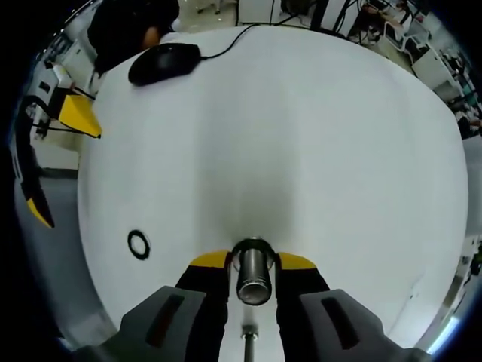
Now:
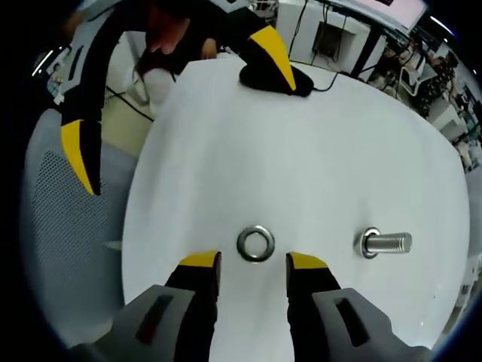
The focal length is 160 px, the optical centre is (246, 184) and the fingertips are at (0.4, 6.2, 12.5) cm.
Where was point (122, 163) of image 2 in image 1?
[64, 189]
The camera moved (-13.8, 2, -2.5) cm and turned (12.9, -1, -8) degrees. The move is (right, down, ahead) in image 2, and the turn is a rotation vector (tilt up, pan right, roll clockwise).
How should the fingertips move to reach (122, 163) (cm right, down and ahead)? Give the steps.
In image 1: (64, 189)
Lens distortion: too large to triangulate
Depth ≈ 16.1 cm
Right of the camera ≈ -16.2 cm
Down from the camera ≈ -2.8 cm
Offset = (right, down, depth) − fingertips = (-16.2, -2.8, 16.1) − (0.4, 6.2, 12.5) = (-16.6, -9.0, 3.6) cm
Would closing now pinch that exact spot? no
